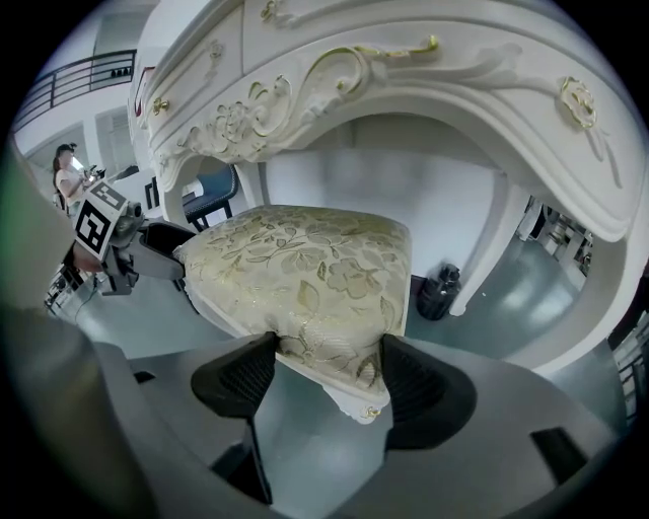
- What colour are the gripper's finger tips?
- Black.
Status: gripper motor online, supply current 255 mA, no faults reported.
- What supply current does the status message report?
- The status message reports a supply current of 255 mA.
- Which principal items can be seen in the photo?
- The photo shows an ornate carved table, an upholstered stool, a dark chair, a railing, a black-and-white square marker, a person and the gripper.
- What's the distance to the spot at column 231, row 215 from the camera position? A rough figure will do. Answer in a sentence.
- The z-distance from the camera to the spot at column 231, row 215 is 24 in.
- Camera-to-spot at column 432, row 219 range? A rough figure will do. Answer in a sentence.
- The spot at column 432, row 219 sits 17 in from the camera.
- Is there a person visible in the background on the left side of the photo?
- Yes, a person is visible in the background on the left.
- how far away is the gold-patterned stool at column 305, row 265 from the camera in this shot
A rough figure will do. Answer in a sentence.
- From where the picture was taken, the gold-patterned stool at column 305, row 265 is about 4 in away.
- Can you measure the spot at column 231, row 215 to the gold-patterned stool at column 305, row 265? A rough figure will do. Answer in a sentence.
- The real-world distance between the spot at column 231, row 215 and the gold-patterned stool at column 305, row 265 is approximately 27 in.
